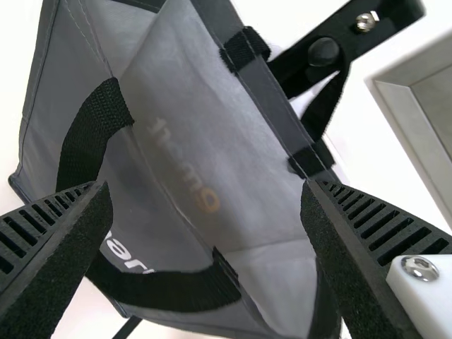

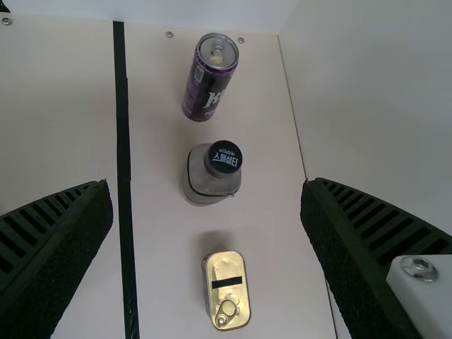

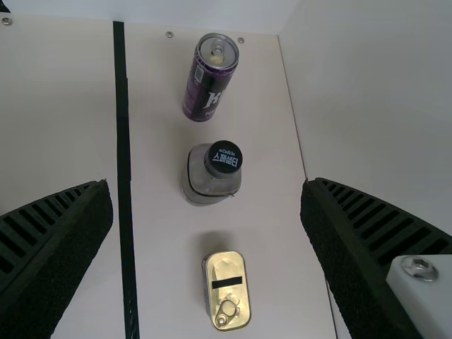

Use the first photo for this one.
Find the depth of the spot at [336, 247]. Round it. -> Roughly 8 centimetres.
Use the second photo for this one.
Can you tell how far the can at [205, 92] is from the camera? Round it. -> Estimated at 39 centimetres.
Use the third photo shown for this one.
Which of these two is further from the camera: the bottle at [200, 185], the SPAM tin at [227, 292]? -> The SPAM tin is further away.
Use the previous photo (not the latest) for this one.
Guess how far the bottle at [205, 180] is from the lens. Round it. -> Roughly 32 centimetres.
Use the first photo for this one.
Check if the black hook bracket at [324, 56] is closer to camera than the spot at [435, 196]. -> Yes.
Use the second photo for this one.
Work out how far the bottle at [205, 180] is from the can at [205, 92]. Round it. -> 14 centimetres or so.
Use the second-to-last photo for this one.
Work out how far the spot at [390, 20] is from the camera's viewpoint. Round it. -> 33 centimetres.
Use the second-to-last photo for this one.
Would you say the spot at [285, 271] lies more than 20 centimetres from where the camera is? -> Yes.
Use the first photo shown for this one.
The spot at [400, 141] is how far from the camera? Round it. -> I'd say 37 centimetres.
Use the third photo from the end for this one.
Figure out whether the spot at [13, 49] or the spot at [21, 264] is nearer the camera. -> It looks like the spot at [21, 264] is nearer.
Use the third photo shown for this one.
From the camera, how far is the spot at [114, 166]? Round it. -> Maybe 42 centimetres.
